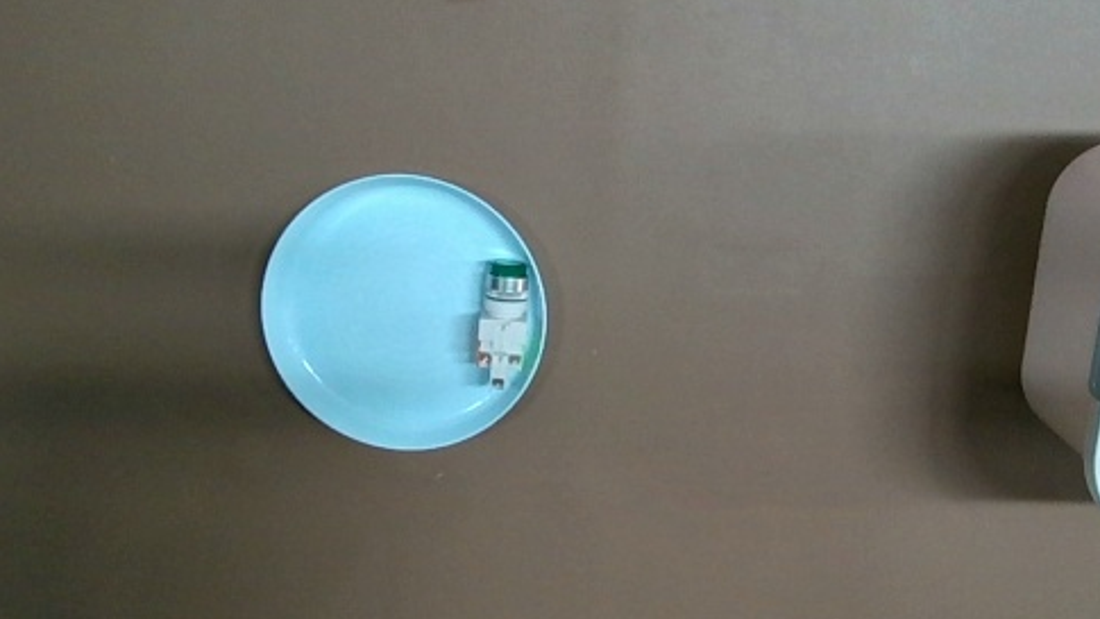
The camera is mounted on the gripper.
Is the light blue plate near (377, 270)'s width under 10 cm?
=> no
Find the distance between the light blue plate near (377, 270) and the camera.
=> about 0.576 m
